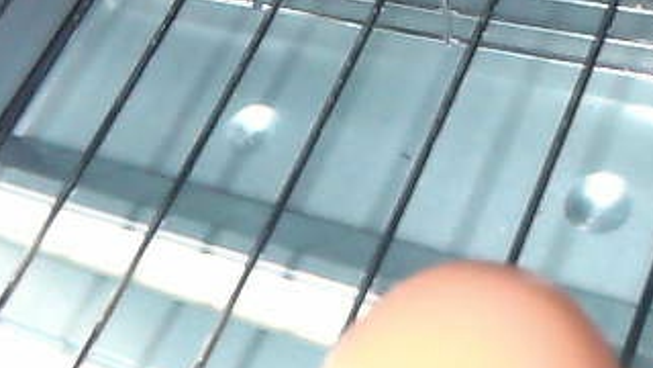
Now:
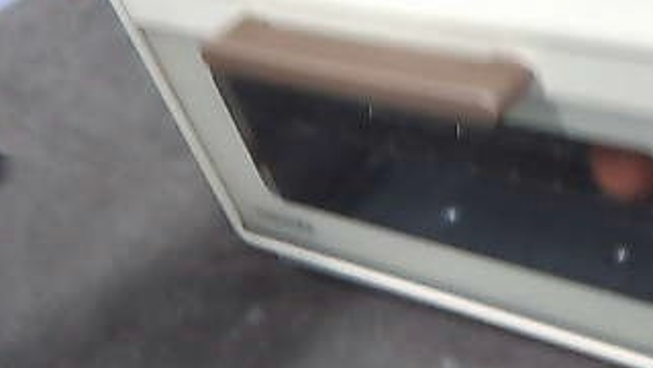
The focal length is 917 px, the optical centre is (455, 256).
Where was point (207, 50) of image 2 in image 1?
out of view
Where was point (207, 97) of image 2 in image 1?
out of view
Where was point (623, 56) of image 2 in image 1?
out of view
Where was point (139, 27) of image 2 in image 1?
out of view
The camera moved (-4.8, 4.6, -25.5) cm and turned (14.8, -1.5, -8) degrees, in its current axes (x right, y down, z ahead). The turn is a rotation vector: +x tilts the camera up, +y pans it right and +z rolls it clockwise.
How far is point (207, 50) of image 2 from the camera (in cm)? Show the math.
In image 1: out of view, so can't triangulate
Estimated depth ≈ 35.5 cm
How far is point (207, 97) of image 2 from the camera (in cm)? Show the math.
In image 1: out of view, so can't triangulate
Estimated depth ≈ 44.4 cm
